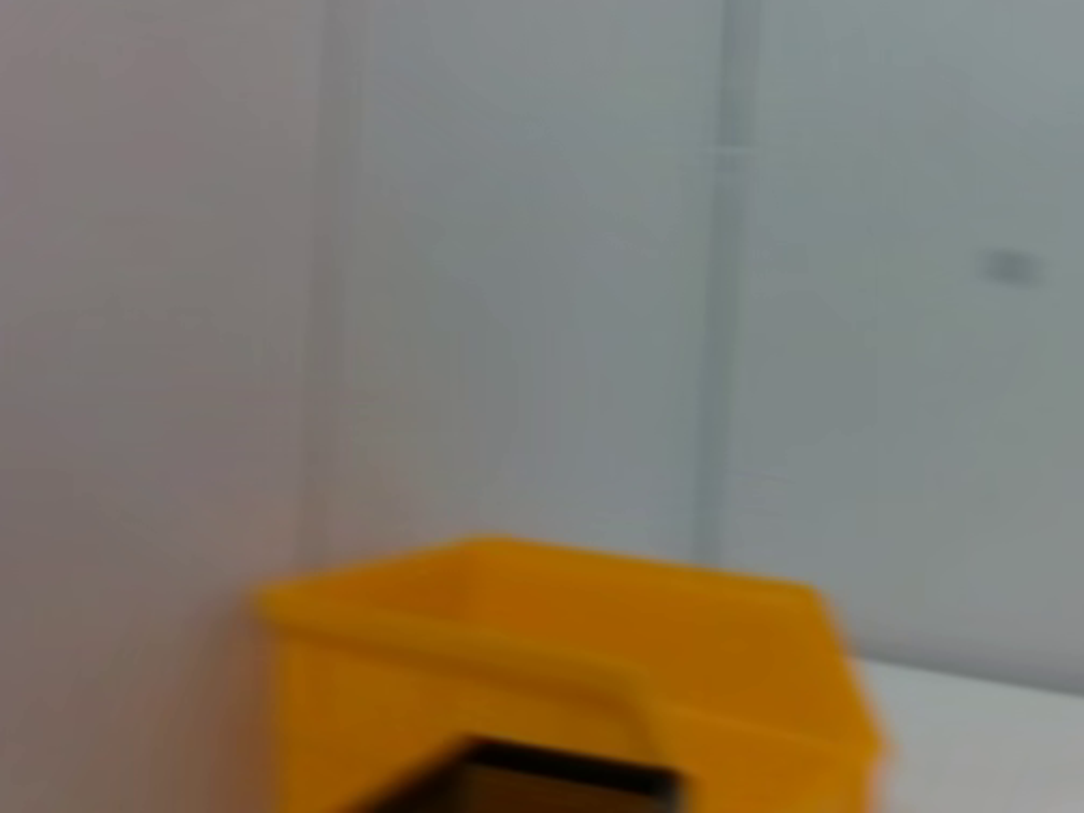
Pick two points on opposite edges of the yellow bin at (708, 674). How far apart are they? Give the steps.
Real span ≈ 22.5 cm
Edge pixels: (278, 675), (850, 675)
Apparent span = 850 - 278 = 572 px
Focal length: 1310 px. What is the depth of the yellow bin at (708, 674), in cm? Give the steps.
Depth = focal length × real span / apparent span = 1310 × 22.5 / 572 = 51.5 cm
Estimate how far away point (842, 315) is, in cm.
87.4
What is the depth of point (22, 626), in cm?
46.2
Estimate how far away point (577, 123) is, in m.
0.773
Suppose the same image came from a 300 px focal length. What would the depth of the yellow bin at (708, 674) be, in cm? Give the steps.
Depth = focal length × real span / apparent span = 300 × 22.5 / 572 = 11.8 cm
